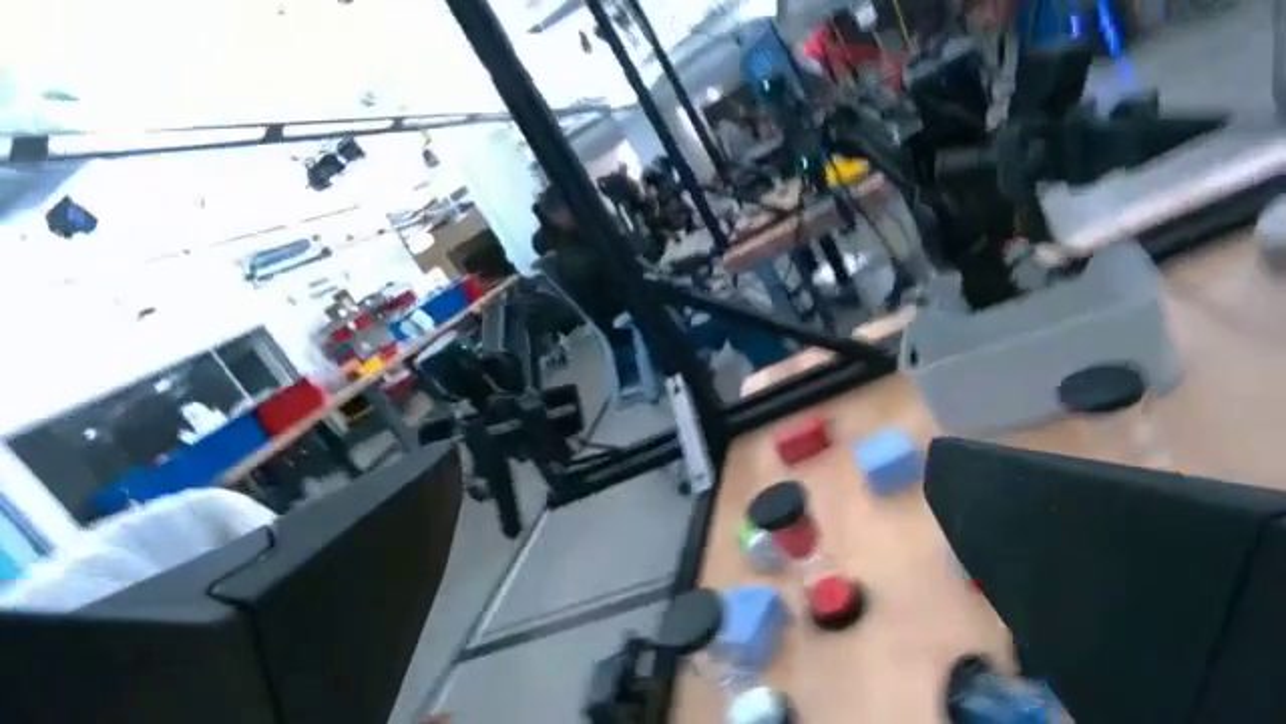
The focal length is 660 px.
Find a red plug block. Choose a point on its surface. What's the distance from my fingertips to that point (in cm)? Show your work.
Where the fingertips would meet: at (703, 471), depth ≈ 10.9 cm
Red plug block: at (800, 441), depth ≈ 70.0 cm
Ahead = object depth - fingertip depth = 70.0 - 10.9 = 59.1 cm
Right of the fingertips ≈ 16.2 cm
Down from the fingertips ≈ 6.9 cm
Distance = sqrt(ahead^2 + right^2 + down^2) = sqrt(59.1^2 + 16.2^2 + 6.9^2) = 61.7 cm
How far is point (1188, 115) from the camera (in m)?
0.456
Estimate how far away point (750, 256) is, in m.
1.956
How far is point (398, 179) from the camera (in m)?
4.783
